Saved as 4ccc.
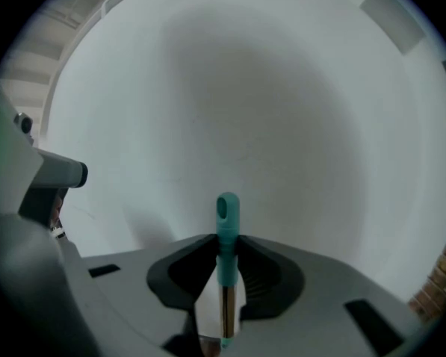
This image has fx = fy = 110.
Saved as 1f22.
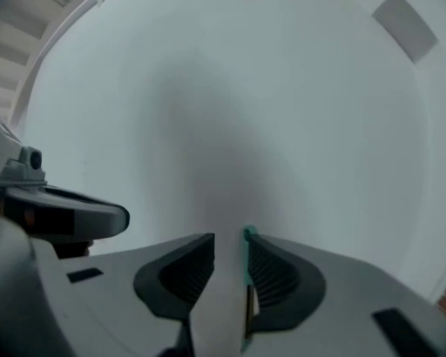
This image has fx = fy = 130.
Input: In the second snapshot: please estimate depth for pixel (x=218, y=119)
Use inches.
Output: Roughly 7.6in
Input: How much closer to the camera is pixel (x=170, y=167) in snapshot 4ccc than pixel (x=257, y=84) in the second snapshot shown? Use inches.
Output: 1.6in
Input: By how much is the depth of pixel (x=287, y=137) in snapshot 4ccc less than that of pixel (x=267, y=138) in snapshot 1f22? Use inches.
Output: 3.2in
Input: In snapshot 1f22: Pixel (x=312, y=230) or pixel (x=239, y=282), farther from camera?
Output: Pixel (x=239, y=282)
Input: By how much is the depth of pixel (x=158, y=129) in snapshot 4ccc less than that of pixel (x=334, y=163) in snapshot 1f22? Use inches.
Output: 1.7in
